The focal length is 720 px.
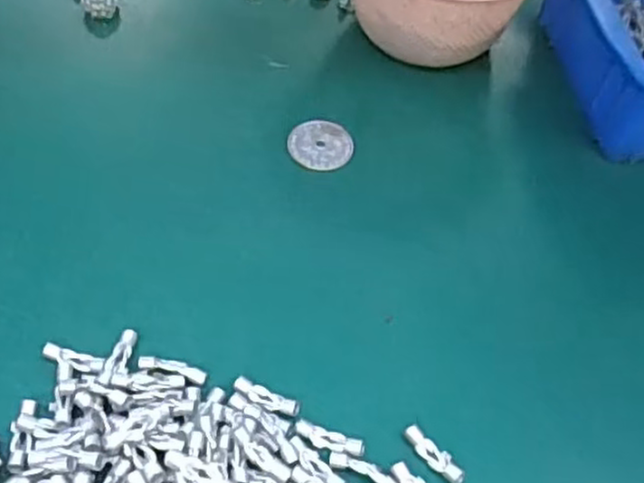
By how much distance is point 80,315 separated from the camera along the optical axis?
0.39 meters

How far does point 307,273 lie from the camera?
42.3 cm

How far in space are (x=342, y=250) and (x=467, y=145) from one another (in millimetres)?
127

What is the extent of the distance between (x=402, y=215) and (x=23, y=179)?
0.769 feet

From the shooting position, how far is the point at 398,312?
0.41 metres

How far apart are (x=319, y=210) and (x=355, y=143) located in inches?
2.37

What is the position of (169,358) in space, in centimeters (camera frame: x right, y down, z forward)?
(-8.1, 6.2, 37.7)

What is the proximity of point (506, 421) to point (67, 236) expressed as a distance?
26.8cm

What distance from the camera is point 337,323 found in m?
0.41

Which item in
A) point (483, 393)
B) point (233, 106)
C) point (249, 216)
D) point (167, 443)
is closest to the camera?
point (167, 443)

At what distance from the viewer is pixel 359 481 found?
0.34 m

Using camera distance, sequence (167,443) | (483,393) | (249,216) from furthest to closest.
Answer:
1. (249,216)
2. (483,393)
3. (167,443)

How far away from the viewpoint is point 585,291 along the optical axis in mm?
441

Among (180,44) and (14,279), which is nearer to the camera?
(14,279)

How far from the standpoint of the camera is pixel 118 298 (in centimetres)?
39.8

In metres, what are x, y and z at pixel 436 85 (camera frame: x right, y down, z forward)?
(0.081, -0.111, 0.526)

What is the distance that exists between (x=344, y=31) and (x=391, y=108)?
8.6cm

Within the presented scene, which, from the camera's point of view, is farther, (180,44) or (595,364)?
(180,44)

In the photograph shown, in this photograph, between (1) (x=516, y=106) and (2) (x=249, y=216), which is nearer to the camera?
(2) (x=249, y=216)

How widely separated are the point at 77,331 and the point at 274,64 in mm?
245

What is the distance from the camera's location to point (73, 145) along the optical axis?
17.93 inches

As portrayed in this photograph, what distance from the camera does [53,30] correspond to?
1.723ft

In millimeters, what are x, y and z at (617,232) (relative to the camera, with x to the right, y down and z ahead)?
(192, -5, 478)
